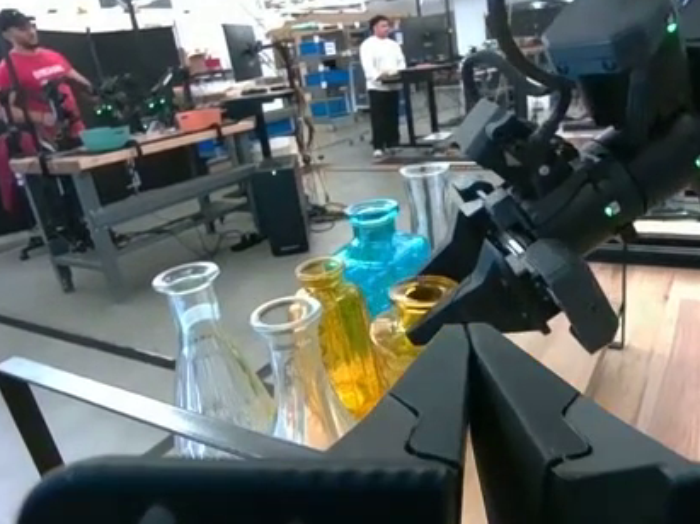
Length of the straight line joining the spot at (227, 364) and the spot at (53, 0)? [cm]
It's about 507.2 cm.

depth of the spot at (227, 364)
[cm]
It's 33.0 cm away.

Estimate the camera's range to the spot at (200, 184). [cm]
It's 369.1 cm away.

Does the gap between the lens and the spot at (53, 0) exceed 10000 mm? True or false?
false

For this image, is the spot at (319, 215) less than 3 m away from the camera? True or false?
false

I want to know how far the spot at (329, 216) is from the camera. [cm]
About 410.3 cm.

